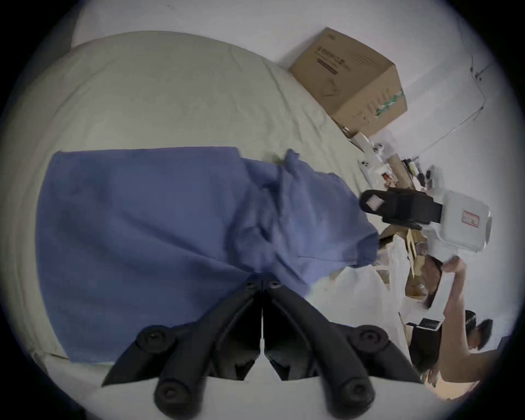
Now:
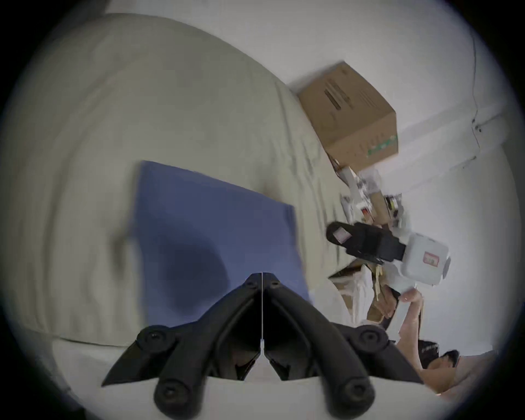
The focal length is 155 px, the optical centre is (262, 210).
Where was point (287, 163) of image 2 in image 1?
[289, 127]
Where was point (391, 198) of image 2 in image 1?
[409, 161]
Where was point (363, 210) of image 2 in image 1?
[384, 175]
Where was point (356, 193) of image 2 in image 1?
[374, 158]
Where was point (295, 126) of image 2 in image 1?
[292, 95]
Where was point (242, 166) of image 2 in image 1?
[231, 132]
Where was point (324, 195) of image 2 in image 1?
[340, 160]
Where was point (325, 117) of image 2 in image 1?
[323, 84]
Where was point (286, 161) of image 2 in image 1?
[287, 126]
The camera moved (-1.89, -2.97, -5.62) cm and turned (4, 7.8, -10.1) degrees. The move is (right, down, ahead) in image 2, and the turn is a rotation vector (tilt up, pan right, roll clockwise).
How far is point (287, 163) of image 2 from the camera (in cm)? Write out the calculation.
Match in image 1: (289, 127)
Lens distortion: too large to triangulate
Depth ~ 38.5 cm
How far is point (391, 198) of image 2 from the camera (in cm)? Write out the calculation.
Match in image 1: (409, 161)
Lens distortion: too large to triangulate
Depth ~ 203.8 cm
